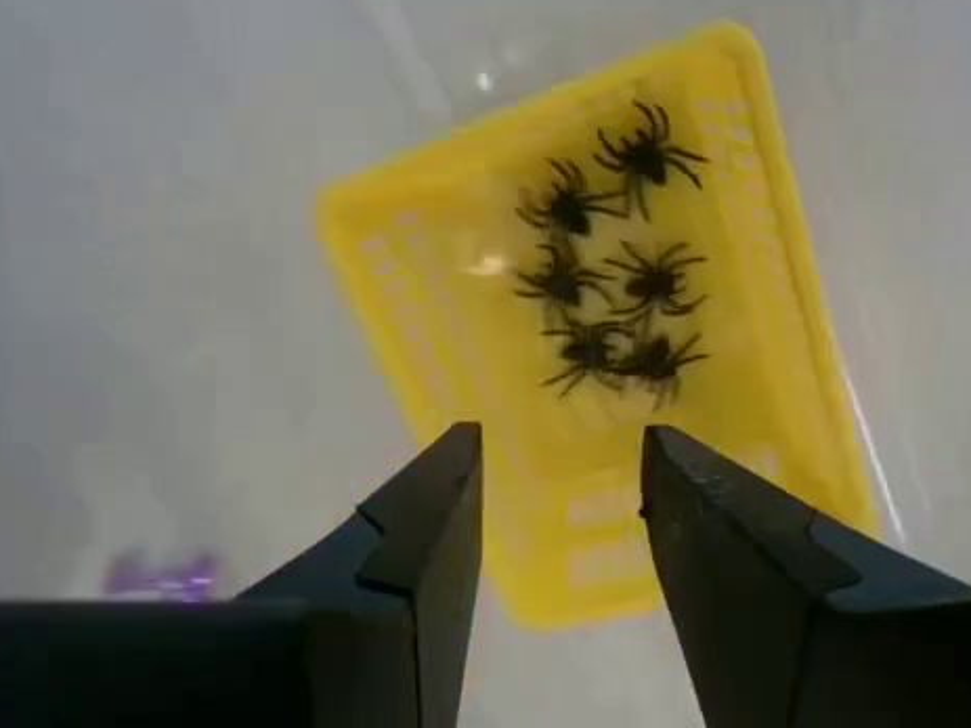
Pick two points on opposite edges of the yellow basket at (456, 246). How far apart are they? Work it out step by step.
Real size ≈ 11.5 cm
Opposite edges: (402, 410), (816, 275)
Size in pixels = √((816 - 402)² + (410 - 275)²) = 435 px
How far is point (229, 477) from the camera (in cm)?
28.1
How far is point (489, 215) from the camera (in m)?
0.219
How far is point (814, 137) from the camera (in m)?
0.204
